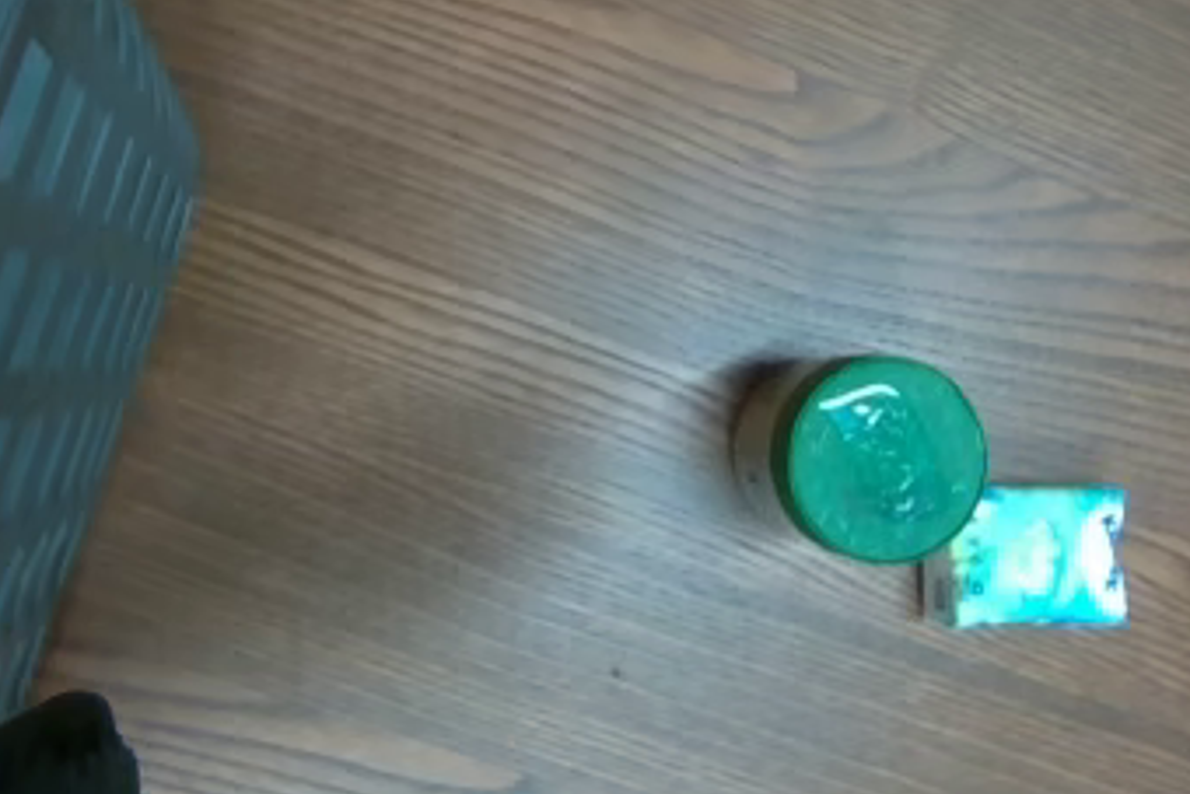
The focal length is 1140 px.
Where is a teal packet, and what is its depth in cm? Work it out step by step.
Position in the image: (1027, 568)
Edge pixels: (1023, 487), (1023, 624)
Size in the image = 624 - 487 = 137 px
Physical size ≈ 5.0 cm
Depth = focal length * physical size / size in the image = 1140 * 5.0 / 137 = 41.6 cm
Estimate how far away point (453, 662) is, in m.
0.414
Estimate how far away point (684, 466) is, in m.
0.429
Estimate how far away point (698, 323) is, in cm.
43.2
